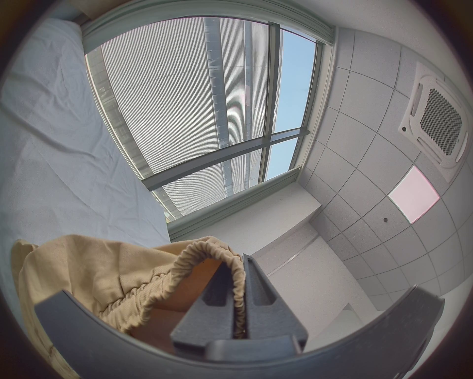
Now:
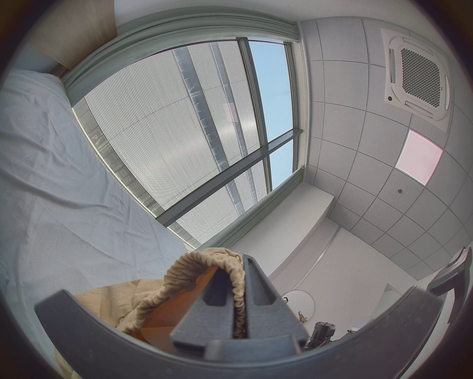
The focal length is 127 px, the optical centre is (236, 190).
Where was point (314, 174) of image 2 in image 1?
[309, 178]
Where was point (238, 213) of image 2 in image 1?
[226, 195]
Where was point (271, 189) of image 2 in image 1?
[263, 180]
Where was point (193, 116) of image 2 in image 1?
[204, 88]
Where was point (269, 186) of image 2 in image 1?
[262, 177]
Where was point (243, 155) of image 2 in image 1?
[245, 140]
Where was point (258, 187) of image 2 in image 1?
[252, 176]
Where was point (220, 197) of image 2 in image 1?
[213, 175]
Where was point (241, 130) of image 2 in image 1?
[251, 116]
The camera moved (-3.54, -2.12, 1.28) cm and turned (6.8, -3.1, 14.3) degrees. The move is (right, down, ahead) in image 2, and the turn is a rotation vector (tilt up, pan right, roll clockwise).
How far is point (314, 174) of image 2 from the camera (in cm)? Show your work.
In image 1: (309, 178)
Lens distortion: too large to triangulate
Estimated depth ≈ 234.6 cm
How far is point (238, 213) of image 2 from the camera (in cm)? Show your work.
In image 1: (226, 195)
Lens distortion: small
Corrected for the turn = (226, 195) rotated by (-6.8, 3.1, -14.3) degrees = (236, 212)
Parallax in x = 236 - 238 = -2 px, too small to triangulate
Estimated depth ≈ 198.4 cm
